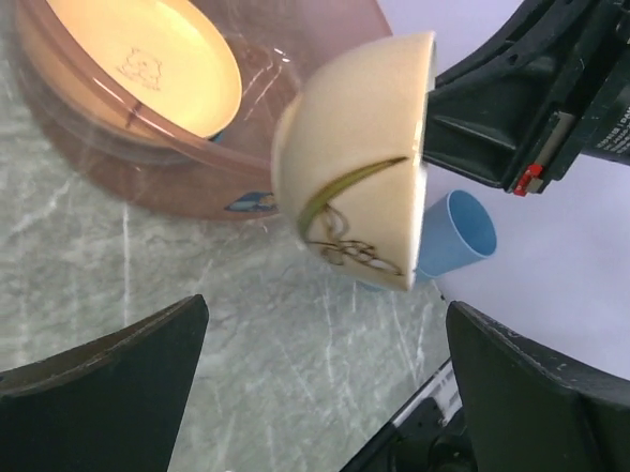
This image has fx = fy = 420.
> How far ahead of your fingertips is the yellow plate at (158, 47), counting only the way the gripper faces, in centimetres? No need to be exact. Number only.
37
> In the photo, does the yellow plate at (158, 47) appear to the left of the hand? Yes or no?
Yes.
